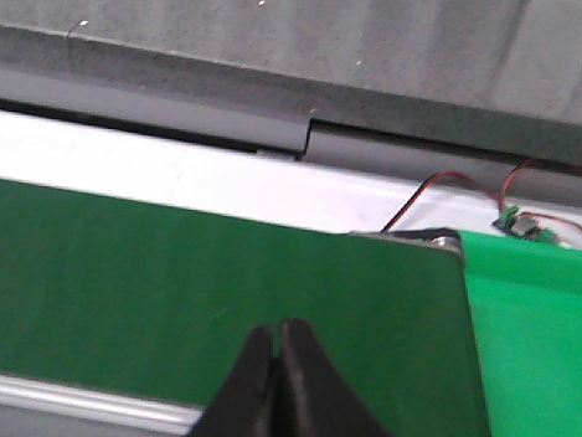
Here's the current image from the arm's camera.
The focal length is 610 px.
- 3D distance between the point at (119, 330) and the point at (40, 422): 58 mm
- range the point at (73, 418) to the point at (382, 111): 359 mm
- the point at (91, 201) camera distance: 404 mm
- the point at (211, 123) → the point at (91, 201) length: 207 mm
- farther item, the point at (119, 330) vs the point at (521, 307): the point at (521, 307)
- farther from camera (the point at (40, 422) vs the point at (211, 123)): the point at (211, 123)
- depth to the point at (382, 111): 541 mm
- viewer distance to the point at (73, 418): 306 mm
